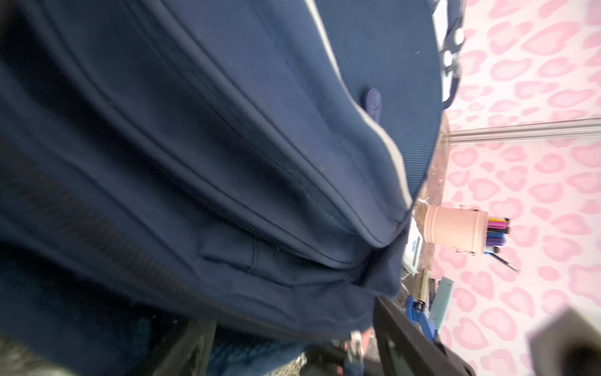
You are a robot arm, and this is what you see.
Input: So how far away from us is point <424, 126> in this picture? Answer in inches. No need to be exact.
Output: 7 in
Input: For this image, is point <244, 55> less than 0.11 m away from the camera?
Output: Yes
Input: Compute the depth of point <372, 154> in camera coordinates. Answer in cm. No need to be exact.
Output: 11 cm
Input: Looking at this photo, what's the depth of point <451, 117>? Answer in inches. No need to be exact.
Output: 28 in
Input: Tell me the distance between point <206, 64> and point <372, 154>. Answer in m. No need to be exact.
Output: 0.09 m
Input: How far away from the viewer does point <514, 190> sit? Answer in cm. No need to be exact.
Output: 64 cm
